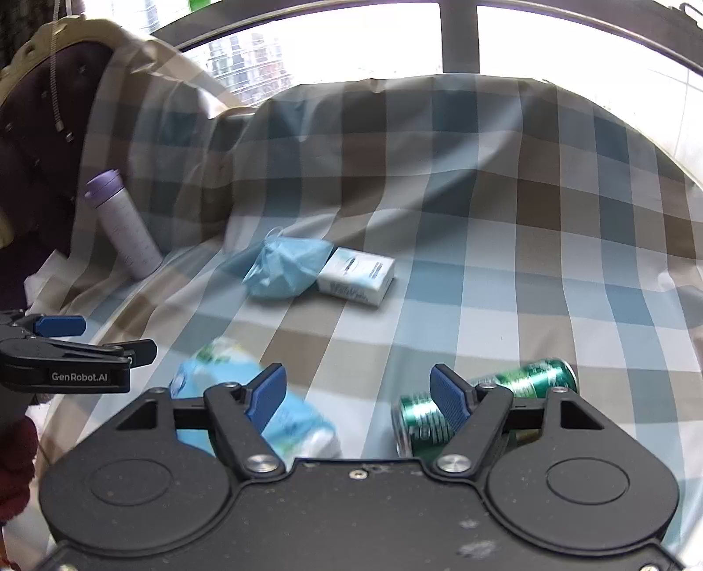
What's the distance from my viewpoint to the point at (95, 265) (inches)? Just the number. 18.9
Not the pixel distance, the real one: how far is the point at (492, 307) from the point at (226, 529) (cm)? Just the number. 33.2
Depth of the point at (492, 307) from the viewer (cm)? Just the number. 32.9
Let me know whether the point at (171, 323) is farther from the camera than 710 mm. No
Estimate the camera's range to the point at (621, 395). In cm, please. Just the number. 22.3
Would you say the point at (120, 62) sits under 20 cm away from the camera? No
